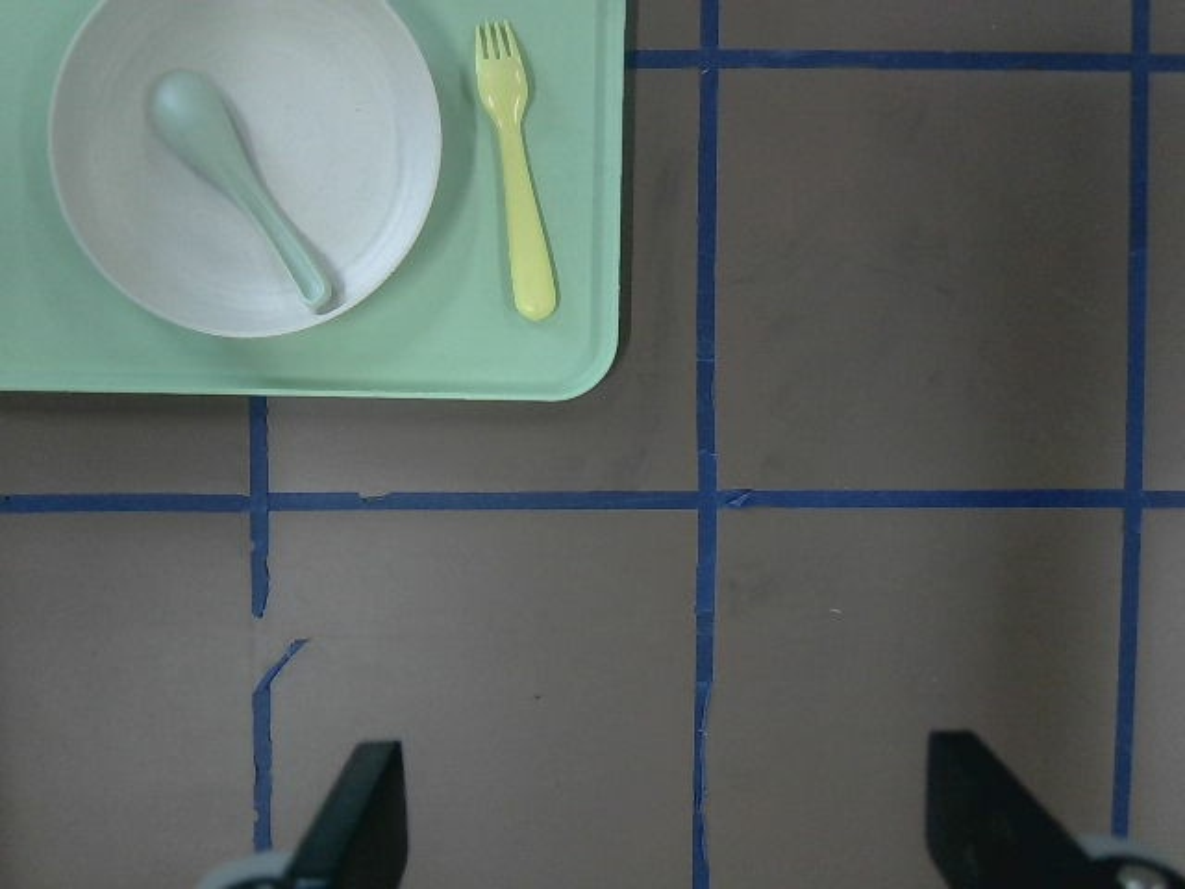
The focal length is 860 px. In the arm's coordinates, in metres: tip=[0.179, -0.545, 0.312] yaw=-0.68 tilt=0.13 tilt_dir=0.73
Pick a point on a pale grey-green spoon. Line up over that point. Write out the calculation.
Pale grey-green spoon: at (187, 106)
Spot straight below the gripper: (612, 564)
Error right in the image ≈ -0.218 m
Error up in the image ≈ 0.251 m
Image right, in the arm's axes = (cos(yaw), sin(yaw)) = (cos(-0.68), sin(-0.68)) = (0.778, -0.629)
Image up, in the arm's axes = (-sin(yaw), cos(yaw)) = (0.629, 0.778)
Move = error right × image right + error up × image up = -0.218 × (0.778, -0.629) + 0.251 × (0.629, 0.778) = (-0.012, 0.332) m
Target = tip + move = (0.179, -0.545) + (-0.012, 0.332) = (0.167, -0.213) m
Distance to move = √((-0.012)² + 0.332²) = 0.332 m
Lined up before moving (within 0.02 m)? 0.332 ≥ 0.02, so no
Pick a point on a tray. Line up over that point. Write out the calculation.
Tray: at (441, 332)
Spot straight below the gripper: (612, 564)
Error right in the image ≈ -0.089 m
Error up in the image ≈ 0.130 m
Image right, in the arm's axes = (cos(yaw), sin(yaw)) = (cos(-0.68), sin(-0.68)) = (0.778, -0.629)
Image up, in the arm's axes = (-sin(yaw), cos(yaw)) = (0.629, 0.778)
Move = error right × image right + error up × image up = -0.089 × (0.778, -0.629) + 0.130 × (0.629, 0.778) = (0.013, 0.157) m
Target = tip + move = (0.179, -0.545) + (0.013, 0.157) = (0.192, -0.388) m
Distance to move = √(0.013² + 0.157²) = 0.158 m
Lined up before moving (within 0.02 m)? 0.158 ≥ 0.02, so no
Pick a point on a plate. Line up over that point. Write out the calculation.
Plate: at (326, 87)
Spot straight below the gripper: (612, 564)
Error right in the image ≈ -0.146 m
Error up in the image ≈ 0.260 m
Image right, in the arm's axes = (cos(yaw), sin(yaw)) = (cos(-0.68), sin(-0.68)) = (0.778, -0.629)
Image up, in the arm's axes = (-sin(yaw), cos(yaw)) = (0.629, 0.778)
Move = error right × image right + error up × image up = -0.146 × (0.778, -0.629) + 0.260 × (0.629, 0.778) = (0.050, 0.294) m
Target = tip + move = (0.179, -0.545) + (0.050, 0.294) = (0.229, -0.251) m
Distance to move = √(0.050² + 0.294²) = 0.298 m
Lined up before moving (within 0.02 m)? 0.298 ≥ 0.02, so no
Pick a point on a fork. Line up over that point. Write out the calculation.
Fork: at (504, 91)
Spot straight below the gripper: (612, 564)
Error right in the image ≈ -0.051 m
Error up in the image ≈ 0.254 m
Image right, in the arm's axes = (cos(yaw), sin(yaw)) = (cos(-0.68), sin(-0.68)) = (0.778, -0.629)
Image up, in the arm's axes = (-sin(yaw), cos(yaw)) = (0.629, 0.778)
Move = error right × image right + error up × image up = -0.051 × (0.778, -0.629) + 0.254 × (0.629, 0.778) = (0.120, 0.230) m
Target = tip + move = (0.179, -0.545) + (0.120, 0.230) = (0.299, -0.315) m
Distance to move = √(0.120² + 0.230²) = 0.259 m
Lined up before moving (within 0.02 m)? 0.259 ≥ 0.02, so no
